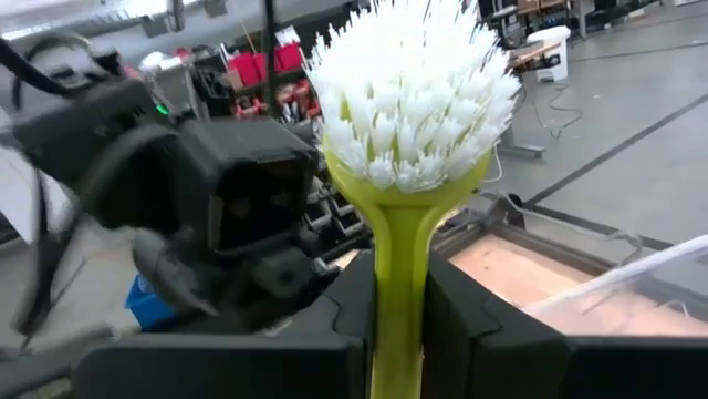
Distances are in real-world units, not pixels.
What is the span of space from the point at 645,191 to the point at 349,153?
2496 mm

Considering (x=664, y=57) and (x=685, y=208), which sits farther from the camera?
(x=664, y=57)

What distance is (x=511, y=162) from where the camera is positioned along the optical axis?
2.83 metres

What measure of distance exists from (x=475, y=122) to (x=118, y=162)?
0.488ft

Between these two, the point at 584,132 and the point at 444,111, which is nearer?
the point at 444,111

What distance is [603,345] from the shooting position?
0.113 ft

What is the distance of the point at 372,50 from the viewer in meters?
0.08

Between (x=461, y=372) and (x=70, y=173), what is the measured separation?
0.583 ft

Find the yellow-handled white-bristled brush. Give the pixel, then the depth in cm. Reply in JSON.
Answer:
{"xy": [406, 133], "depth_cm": 7.6}

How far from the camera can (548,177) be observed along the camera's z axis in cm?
244.9

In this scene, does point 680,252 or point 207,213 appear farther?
point 680,252

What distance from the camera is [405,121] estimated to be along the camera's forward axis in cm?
7.6

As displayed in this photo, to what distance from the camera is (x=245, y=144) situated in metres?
0.14

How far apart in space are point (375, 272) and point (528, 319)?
0.115ft

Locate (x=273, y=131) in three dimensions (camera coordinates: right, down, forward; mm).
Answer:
(-35, -30, 155)

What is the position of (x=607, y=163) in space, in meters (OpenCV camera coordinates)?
(1.675, -0.250, 2.349)

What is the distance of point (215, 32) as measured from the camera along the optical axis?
4278 mm

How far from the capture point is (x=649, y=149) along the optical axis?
2.34m
